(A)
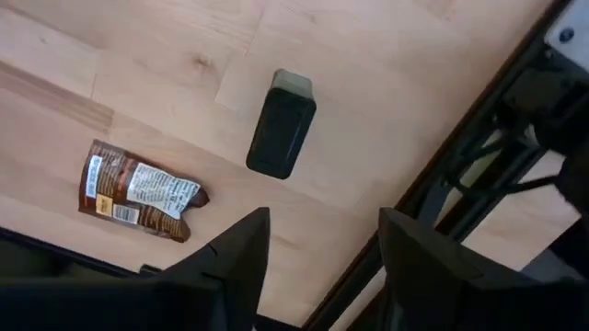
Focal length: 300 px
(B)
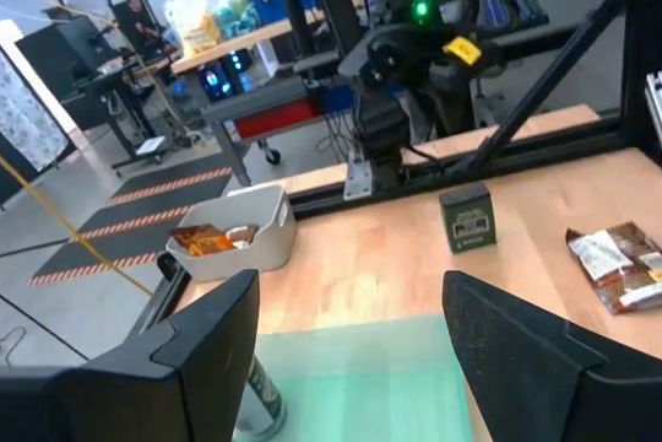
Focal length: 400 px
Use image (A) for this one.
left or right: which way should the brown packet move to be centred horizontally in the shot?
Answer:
right
